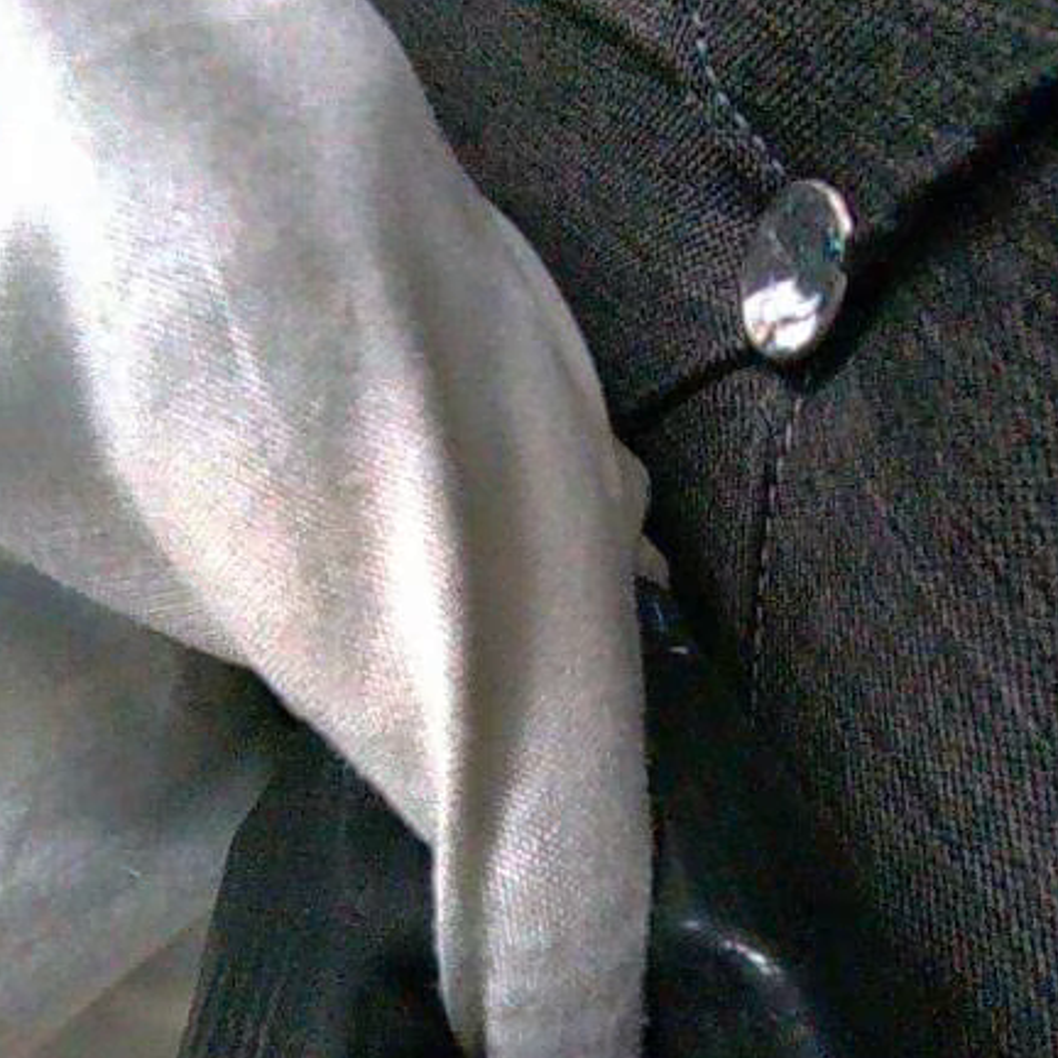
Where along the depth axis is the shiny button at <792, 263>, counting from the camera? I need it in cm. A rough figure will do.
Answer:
The shiny button at <792, 263> sits about 8 cm away.
